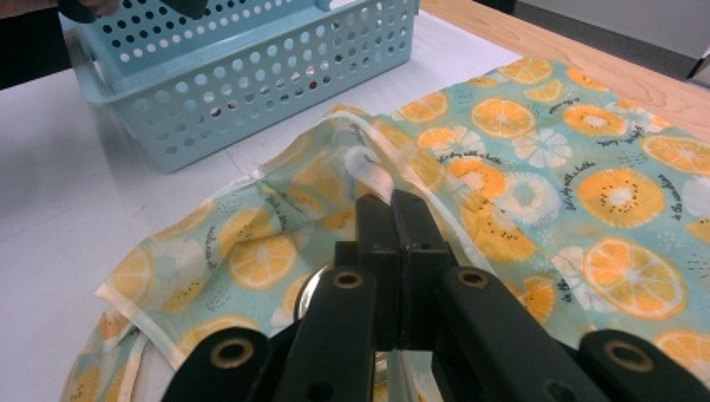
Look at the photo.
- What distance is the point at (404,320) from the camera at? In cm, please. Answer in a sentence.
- The camera sees the point at (404,320) at a depth of 8 cm.
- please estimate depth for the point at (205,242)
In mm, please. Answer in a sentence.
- The distance between the lens and the point at (205,242) is 220 mm.
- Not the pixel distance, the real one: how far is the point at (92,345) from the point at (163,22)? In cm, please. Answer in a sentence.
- The distance of the point at (92,345) from the point at (163,22) is about 35 cm.
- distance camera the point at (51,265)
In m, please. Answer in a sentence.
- The distance between the lens and the point at (51,265) is 0.26 m.
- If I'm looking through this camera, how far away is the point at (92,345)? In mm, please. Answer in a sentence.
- The point at (92,345) appears at a camera distance of 212 mm.
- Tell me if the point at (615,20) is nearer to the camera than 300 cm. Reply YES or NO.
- YES
